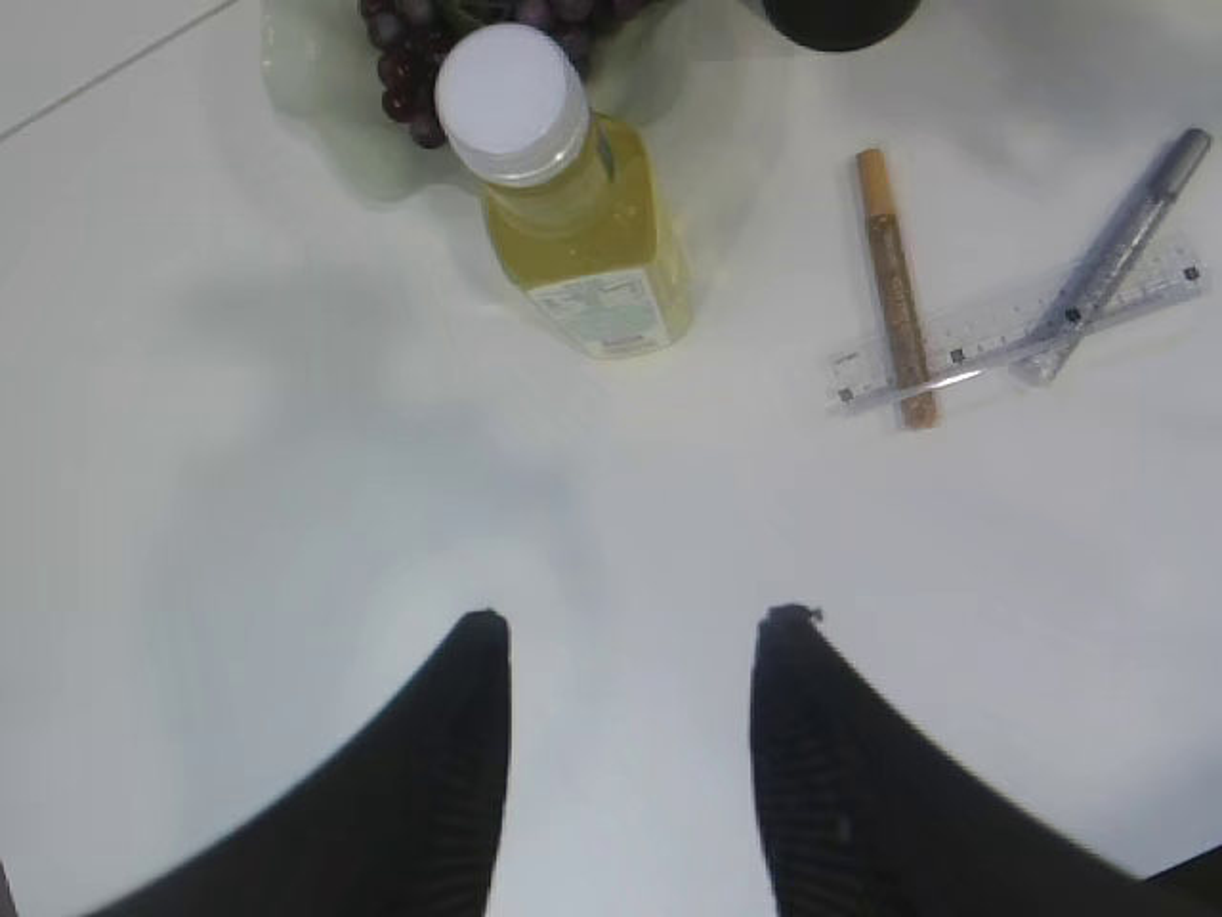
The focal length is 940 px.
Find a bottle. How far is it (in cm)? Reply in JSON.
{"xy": [579, 228], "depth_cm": 30.4}
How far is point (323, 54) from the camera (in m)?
0.462
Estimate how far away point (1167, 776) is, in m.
0.381
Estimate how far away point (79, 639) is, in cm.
47.8
